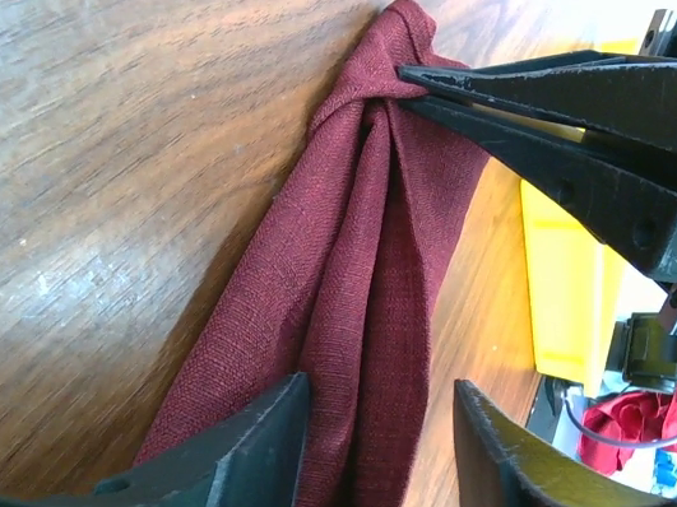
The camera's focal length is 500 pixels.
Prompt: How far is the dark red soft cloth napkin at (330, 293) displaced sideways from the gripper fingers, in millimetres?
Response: Left 16 mm.

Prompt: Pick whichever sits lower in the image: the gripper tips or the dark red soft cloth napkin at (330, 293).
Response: The gripper tips.

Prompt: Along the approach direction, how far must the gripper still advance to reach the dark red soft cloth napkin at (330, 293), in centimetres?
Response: 2.9 cm.

